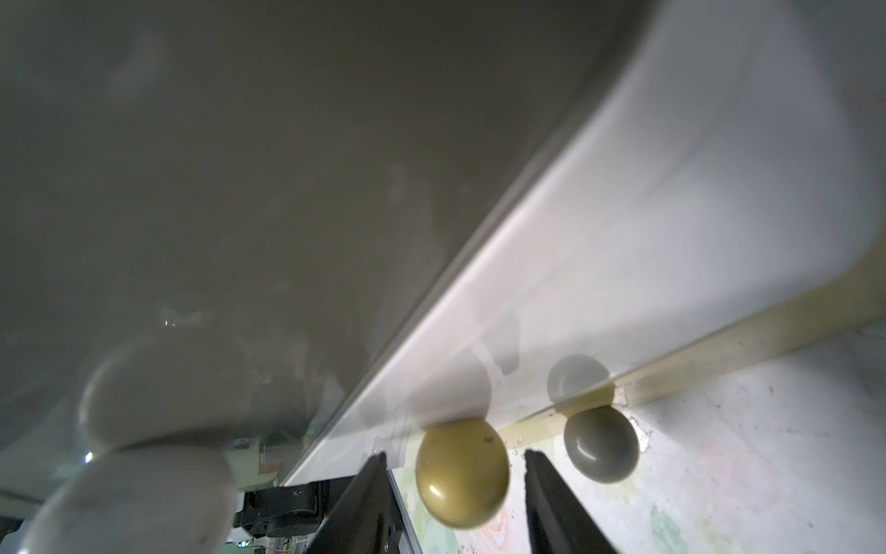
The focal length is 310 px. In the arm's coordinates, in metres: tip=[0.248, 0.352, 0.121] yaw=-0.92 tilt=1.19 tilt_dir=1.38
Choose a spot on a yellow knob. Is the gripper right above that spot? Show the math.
Yellow knob: at (463, 474)
Where the gripper would land: (448, 464)
Error right in the picture ≈ 0.013 m
Error up in the picture ≈ 0.000 m
Picture right, in the arm's axes = (cos(yaw), sin(yaw)) = (cos(-0.92), sin(-0.92)) = (0.606, -0.796)
Picture up, in the arm's axes = (-sin(yaw), cos(yaw)) = (0.796, 0.606)
Move = error right × picture right + error up × picture up = 0.013 × (0.606, -0.796) + 0.000 × (0.796, 0.606) = (0.008, -0.010) m
Goal = tip + move = (0.248, 0.352) + (0.008, -0.010) = (0.256, 0.342) m
Distance to move = √(0.008² + (-0.010)²) = 0.013 m
Lined up (within 0.02 m)? 0.013 < 0.02, so yes
